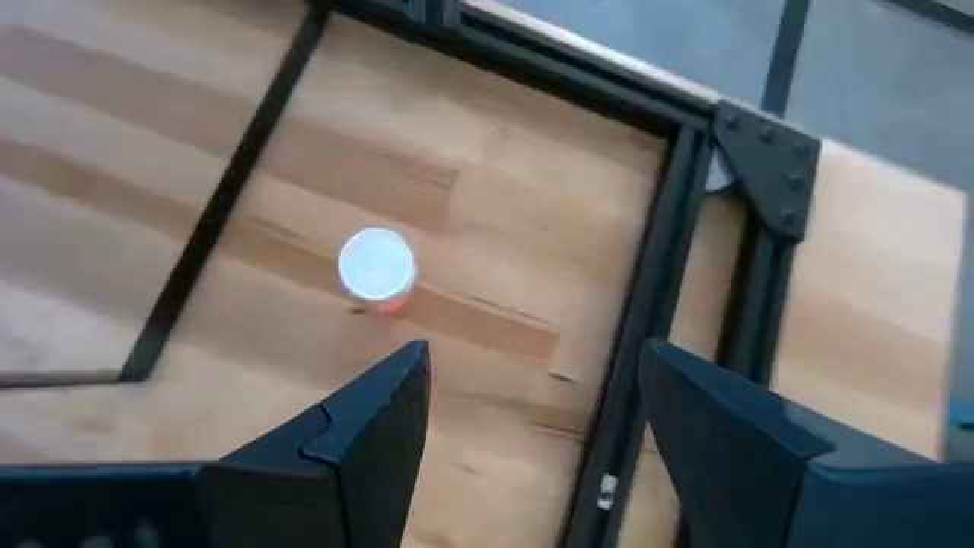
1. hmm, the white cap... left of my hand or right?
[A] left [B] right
[A] left
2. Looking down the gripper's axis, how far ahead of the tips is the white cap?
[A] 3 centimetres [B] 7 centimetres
[B] 7 centimetres
